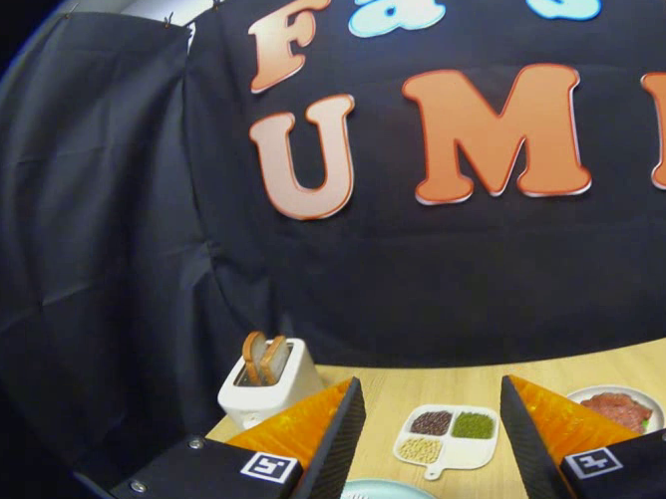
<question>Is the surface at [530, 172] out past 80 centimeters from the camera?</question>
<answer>No</answer>
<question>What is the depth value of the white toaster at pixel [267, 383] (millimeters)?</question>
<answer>Approximately 471 millimeters</answer>
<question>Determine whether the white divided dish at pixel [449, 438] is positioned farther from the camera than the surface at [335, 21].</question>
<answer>No</answer>
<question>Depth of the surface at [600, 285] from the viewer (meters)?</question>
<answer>Approximately 0.523 meters</answer>
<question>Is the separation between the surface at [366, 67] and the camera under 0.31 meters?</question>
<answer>No</answer>
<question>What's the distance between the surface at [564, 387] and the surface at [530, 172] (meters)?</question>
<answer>Approximately 0.493 meters</answer>
